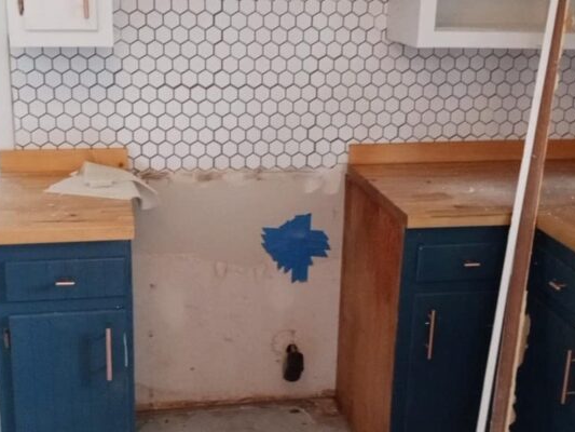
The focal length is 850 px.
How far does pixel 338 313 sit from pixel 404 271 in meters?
0.69

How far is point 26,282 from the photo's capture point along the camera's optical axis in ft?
6.77

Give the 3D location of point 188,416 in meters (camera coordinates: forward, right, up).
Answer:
(2.87, -0.34, -0.68)

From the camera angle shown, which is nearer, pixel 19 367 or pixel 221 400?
pixel 19 367

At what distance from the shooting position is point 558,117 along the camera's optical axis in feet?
9.47

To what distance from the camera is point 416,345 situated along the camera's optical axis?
2328mm

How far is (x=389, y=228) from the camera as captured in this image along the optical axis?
92.2 inches

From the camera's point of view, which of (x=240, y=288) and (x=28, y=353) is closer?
(x=28, y=353)

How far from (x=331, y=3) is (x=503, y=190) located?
770mm

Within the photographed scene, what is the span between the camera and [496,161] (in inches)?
112

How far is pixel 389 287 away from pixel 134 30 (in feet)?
3.48

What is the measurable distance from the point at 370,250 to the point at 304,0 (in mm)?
783

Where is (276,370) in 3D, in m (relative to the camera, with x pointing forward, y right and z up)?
(2.95, -0.04, -0.54)

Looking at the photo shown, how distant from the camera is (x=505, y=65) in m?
2.78

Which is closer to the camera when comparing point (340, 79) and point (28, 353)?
point (28, 353)

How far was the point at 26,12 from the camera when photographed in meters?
2.23

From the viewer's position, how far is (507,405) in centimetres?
224

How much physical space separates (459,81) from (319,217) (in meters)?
0.63

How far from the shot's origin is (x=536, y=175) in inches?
84.3

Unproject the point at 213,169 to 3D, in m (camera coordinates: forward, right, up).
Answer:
(2.69, -0.24, 0.15)

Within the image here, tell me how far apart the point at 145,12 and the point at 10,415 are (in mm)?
1195
